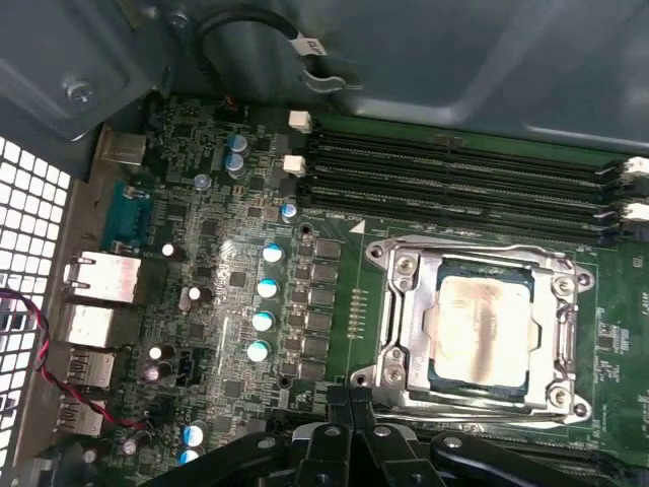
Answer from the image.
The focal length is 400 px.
lens-to-pixel (91, 282) distance - 14.6 centimetres
pixel (539, 258) to pixel (190, 158) dist - 16.4 centimetres
farther target (pixel (366, 427), pixel (365, 268)) - Pixel (365, 268)
line length pixel (366, 427) to pixel (91, 282) - 10.9 centimetres
camera range to pixel (208, 429) - 16.6 centimetres
range to pixel (329, 432) - 11.3 centimetres
